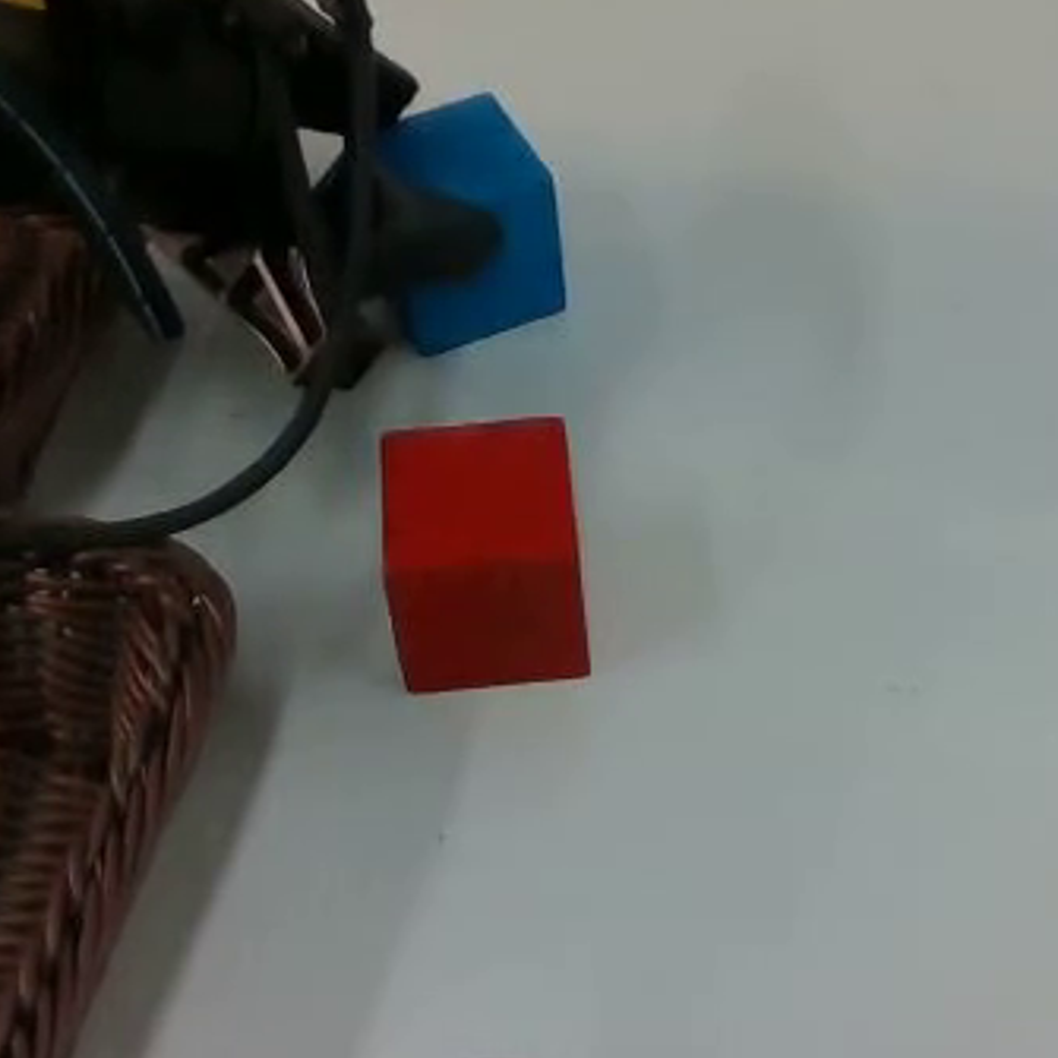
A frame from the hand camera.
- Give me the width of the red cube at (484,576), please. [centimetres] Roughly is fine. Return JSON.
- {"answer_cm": 5}
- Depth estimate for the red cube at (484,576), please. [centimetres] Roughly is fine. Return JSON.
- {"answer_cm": 46}
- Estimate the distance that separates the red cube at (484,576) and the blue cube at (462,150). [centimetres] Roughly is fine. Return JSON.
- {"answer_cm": 16}
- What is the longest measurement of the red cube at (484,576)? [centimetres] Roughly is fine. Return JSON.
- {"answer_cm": 7}
